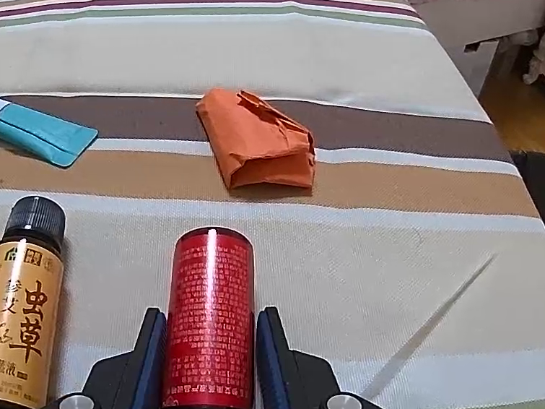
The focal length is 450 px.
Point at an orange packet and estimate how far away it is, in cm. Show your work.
Location: (260, 141)
Edges: (207, 138), (313, 139)
Size in pixels = √((313 - 207)² + (139 - 138)²) = 106 px
Physical size ≈ 4.1 cm
Depth = focal length × physical size / size in pixels = 450 × 4.1 / 106 = 17.4 cm
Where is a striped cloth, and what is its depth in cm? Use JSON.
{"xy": [141, 50], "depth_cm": 22.9}
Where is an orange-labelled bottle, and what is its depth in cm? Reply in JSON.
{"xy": [19, 318], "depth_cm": 10.8}
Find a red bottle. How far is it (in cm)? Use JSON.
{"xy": [210, 318], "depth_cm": 10.7}
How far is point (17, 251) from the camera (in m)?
0.120
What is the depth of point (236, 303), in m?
0.111
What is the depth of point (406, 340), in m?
0.122
